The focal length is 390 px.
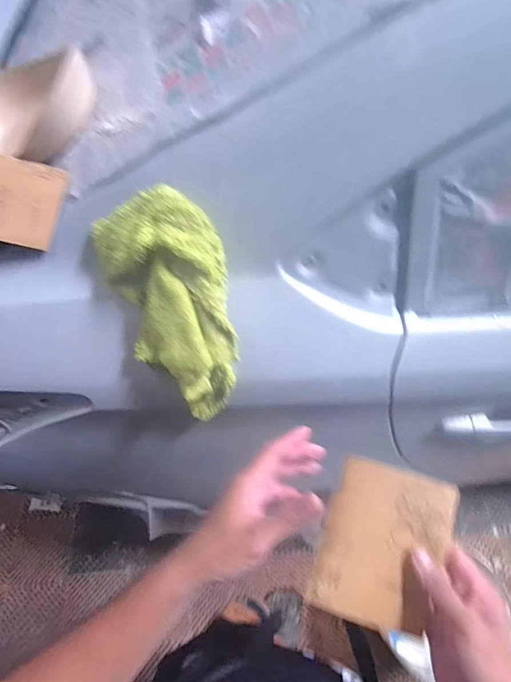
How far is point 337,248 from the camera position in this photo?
1.519 ft

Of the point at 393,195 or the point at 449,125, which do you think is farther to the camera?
the point at 393,195

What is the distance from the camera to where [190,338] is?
0.450 meters

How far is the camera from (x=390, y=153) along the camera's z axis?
1.327 ft

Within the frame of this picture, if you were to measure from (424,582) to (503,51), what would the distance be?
18.54 inches

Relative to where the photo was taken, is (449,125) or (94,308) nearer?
(449,125)

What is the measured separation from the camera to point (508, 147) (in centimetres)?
38.7

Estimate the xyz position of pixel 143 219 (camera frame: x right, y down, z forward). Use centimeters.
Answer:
(-12.2, -13.2, 43.0)

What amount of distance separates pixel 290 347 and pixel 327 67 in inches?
12.54

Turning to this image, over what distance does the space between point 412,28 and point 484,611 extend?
513mm

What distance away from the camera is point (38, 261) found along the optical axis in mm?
511

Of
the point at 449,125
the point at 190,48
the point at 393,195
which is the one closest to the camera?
the point at 449,125

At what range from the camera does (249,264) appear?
0.484 meters

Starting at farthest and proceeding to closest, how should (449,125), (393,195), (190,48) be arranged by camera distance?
1. (190,48)
2. (393,195)
3. (449,125)

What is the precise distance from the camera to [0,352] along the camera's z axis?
1.811 feet

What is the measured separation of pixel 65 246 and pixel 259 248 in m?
0.246

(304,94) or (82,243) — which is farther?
(82,243)

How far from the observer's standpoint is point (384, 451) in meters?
0.625

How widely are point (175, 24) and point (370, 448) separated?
64.8 cm

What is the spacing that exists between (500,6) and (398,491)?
0.441m

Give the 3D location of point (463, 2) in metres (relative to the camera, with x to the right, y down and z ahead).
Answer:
(0.182, -0.295, 0.343)

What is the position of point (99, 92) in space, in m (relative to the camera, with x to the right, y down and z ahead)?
(-0.208, -0.332, 0.526)

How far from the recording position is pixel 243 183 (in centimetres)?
45.1
